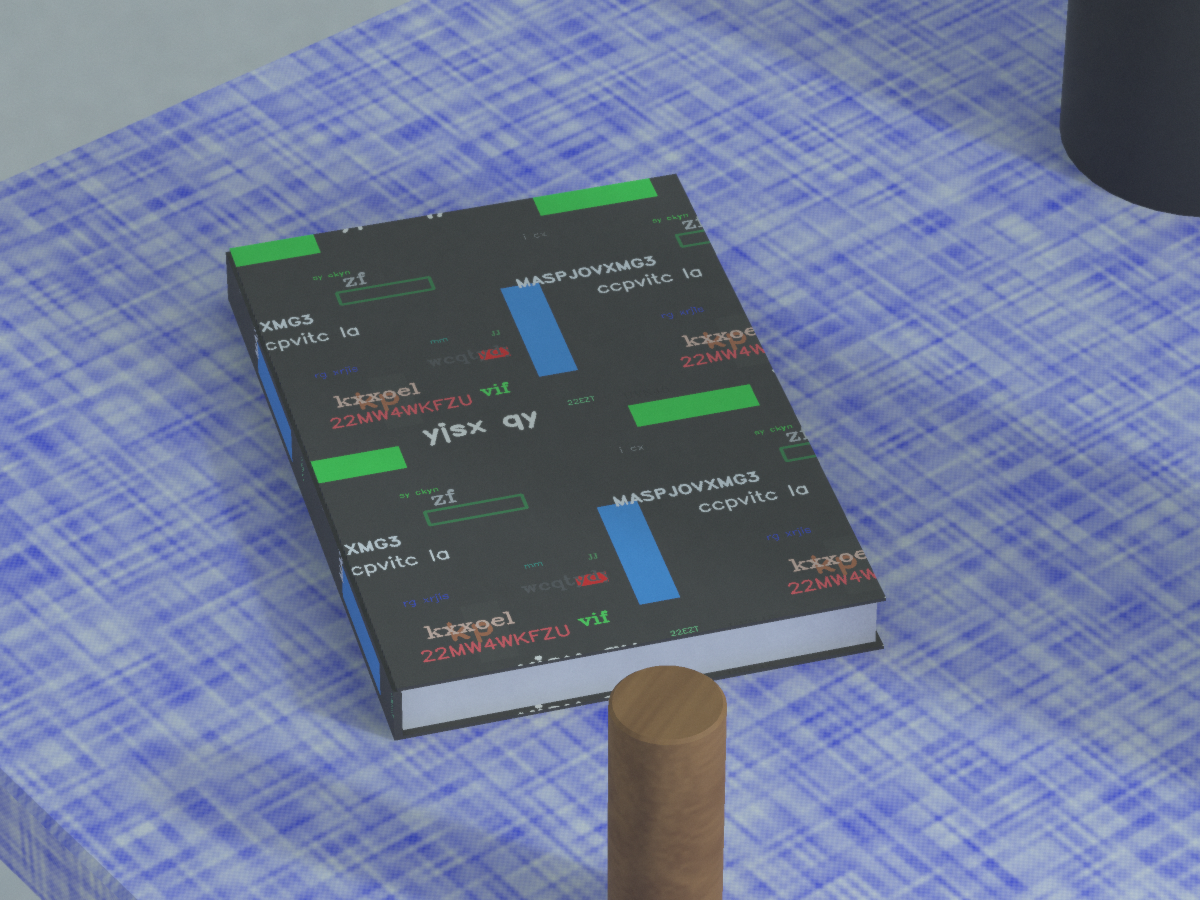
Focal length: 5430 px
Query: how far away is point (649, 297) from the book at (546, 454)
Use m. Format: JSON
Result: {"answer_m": 0.07}
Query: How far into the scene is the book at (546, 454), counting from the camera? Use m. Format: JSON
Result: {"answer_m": 1.30}
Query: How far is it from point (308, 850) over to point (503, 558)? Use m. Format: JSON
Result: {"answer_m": 0.09}
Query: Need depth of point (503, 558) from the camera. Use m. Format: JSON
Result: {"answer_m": 1.27}
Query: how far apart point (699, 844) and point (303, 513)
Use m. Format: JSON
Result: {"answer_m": 0.19}
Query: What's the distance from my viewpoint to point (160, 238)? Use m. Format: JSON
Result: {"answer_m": 1.40}
